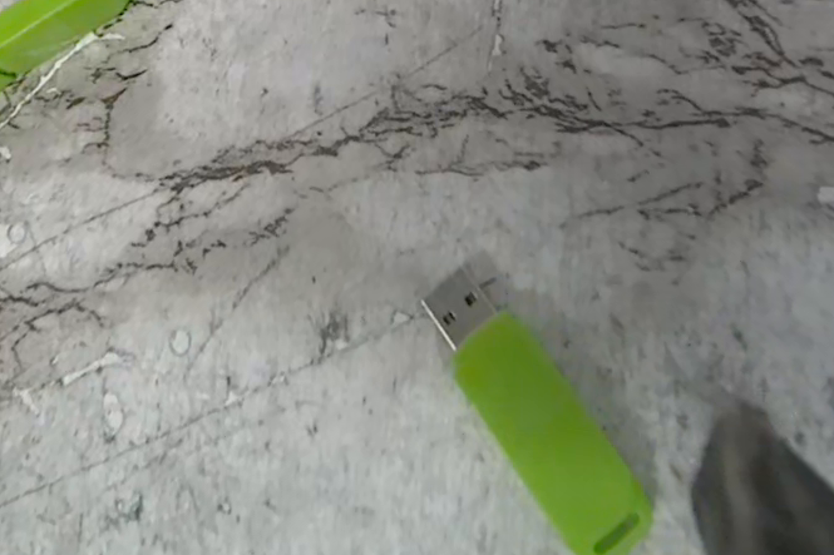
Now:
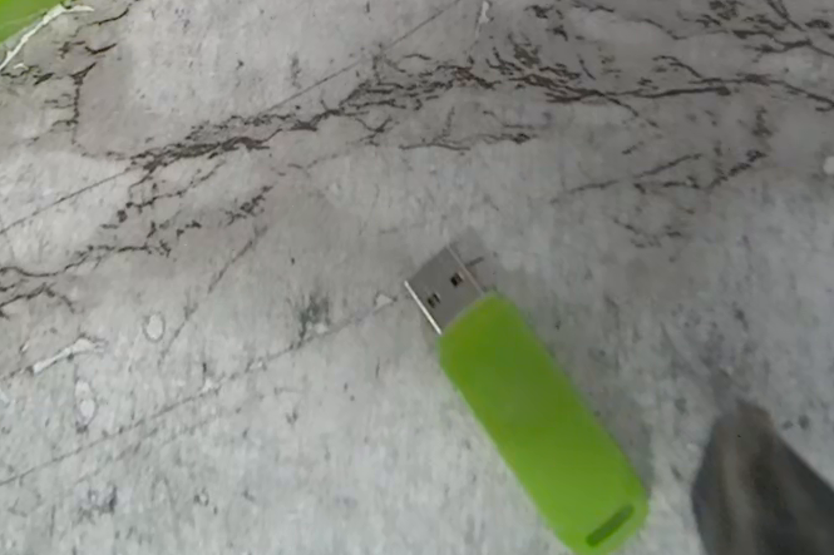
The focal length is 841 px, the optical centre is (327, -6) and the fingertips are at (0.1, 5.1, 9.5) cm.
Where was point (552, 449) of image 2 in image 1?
[561, 461]
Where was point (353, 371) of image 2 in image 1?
[371, 386]
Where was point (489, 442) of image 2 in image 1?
[501, 454]
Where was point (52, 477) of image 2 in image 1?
[80, 486]
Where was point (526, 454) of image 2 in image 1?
[536, 465]
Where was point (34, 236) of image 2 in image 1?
[65, 253]
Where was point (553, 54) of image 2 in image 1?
[562, 86]
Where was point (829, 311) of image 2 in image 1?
[823, 332]
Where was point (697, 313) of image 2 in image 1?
[699, 334]
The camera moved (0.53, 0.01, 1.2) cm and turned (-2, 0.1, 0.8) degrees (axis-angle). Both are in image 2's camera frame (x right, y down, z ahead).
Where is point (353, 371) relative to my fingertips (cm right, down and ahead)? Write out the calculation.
In image 1: (371, 386)
Lens distortion: small, but non-square pixels can throw off triangulation
Depth ≈ 18.2 cm
Right of the camera ≈ 0.6 cm
Down from the camera ≈ 7.6 cm
Offset = (right, down, depth) − fingertips = (0.6, 7.6, 18.2) − (0.1, 5.1, 9.5) = (0.5, 2.5, 8.7) cm
If I closed now, would that point be between the fingertips? no
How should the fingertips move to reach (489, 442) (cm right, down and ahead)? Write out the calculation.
In image 1: (501, 454)
Lens distortion: small
Corrected for the turn = (501, 454) rotated by (2, -0.1, -0.8) degrees = (502, 414)
Shift in y = 414 − 442 = -28 px
Pixels from centre = 414 − (-6) = 420 px
Depth = (focal length × move down − pixels from centre × move ahead) ÷ shift = (841 × 0.01 − 420 × 1.2) ÷ (-28) = (8.41 − 504) ÷ (-28) = -495.59 ÷ (-28) = 17.7 cm
Right of the camera ≈ 3.4 cm
Down from the camera ≈ 8.8 cm
Offset = (right, down, depth) − fingertips = (3.4, 8.8, 17.7) − (0.1, 5.1, 9.5) = (3.3, 3.7, 8.2) cm
If I closed now, would that point be between the fingertips? no
